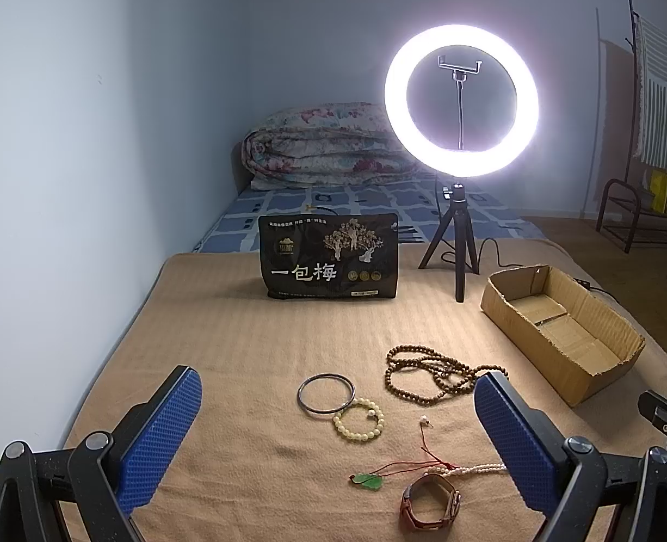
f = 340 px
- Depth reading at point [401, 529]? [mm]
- 241mm
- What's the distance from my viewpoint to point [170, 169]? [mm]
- 713mm
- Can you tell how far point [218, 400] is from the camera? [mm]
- 390mm
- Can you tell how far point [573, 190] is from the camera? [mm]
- 1805mm
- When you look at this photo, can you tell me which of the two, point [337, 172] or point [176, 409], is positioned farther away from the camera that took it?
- point [337, 172]
